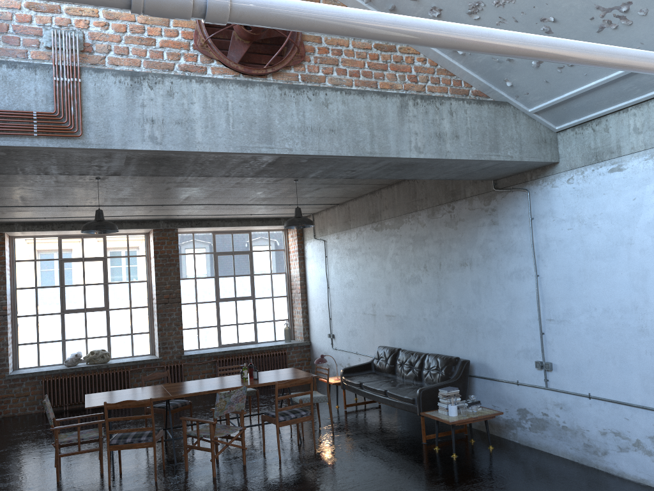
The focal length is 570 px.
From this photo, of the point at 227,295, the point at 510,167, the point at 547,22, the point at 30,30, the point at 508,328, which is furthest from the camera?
the point at 227,295

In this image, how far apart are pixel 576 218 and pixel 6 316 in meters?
10.7

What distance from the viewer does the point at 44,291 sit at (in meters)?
12.5

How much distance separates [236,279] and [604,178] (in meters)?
9.85

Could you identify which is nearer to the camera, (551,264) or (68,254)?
(551,264)

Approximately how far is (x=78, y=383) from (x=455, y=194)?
8.56 m

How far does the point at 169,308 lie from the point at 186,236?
6.38ft

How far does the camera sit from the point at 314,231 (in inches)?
529

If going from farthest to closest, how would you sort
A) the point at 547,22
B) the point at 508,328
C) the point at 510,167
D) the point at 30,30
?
the point at 508,328 > the point at 510,167 > the point at 547,22 > the point at 30,30

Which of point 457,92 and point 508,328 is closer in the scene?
point 457,92

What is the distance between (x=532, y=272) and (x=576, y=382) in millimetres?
1374

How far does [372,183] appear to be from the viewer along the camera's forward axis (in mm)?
9831

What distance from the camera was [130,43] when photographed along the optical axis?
4.84 m

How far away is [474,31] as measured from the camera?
2098 mm

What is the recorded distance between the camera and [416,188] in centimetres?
931

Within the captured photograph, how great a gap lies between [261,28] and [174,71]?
0.86 m

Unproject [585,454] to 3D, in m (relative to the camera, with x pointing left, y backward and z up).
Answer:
(-2.89, -6.33, -2.33)

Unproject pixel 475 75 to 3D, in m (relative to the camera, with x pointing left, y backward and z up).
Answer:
(-1.59, -6.07, 1.82)

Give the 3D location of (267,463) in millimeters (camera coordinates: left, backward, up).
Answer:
(758, -7185, -2759)

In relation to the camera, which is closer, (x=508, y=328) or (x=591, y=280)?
(x=591, y=280)

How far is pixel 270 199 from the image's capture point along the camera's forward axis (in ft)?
35.5

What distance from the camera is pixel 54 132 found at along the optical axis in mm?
4421

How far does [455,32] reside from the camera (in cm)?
206
